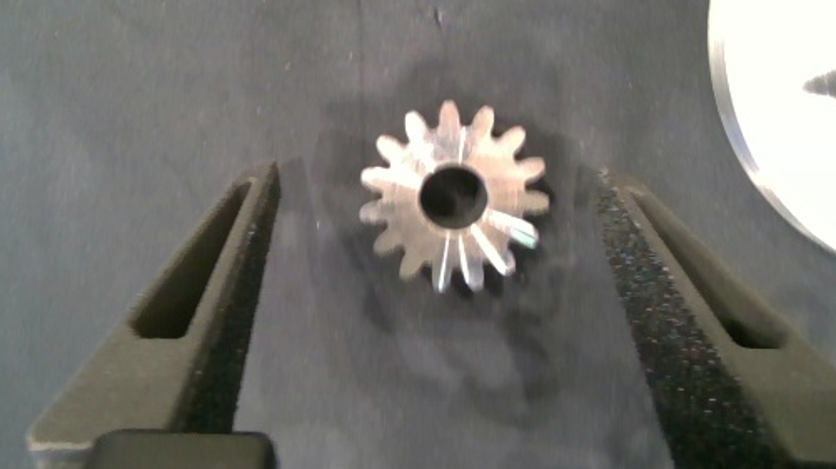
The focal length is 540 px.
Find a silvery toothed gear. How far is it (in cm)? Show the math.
Pixel: (454, 204)
Edges: (381, 196), (546, 196)
Size in pixels = 546 - 381 = 165 px
Physical size: about 3.7 cm
Distance = focal length * physical size / size in pixels = 540 * 3.7 / 165 = 12.1 cm
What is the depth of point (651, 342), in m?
0.094
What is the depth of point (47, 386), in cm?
16.0
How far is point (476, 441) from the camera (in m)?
0.157
